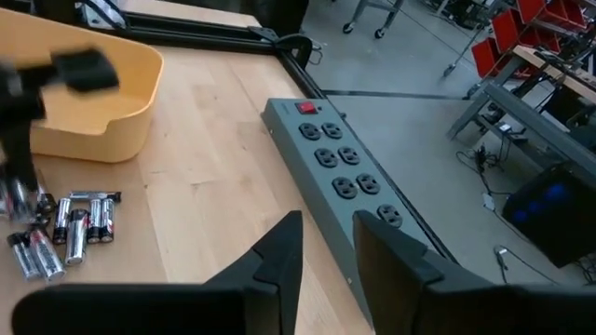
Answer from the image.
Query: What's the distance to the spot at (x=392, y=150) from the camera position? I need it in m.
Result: I'd estimate 2.16 metres.
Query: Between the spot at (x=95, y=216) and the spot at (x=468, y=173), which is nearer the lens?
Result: The spot at (x=95, y=216) is in front.
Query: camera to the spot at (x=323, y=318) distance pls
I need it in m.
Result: The depth is 0.29 metres.
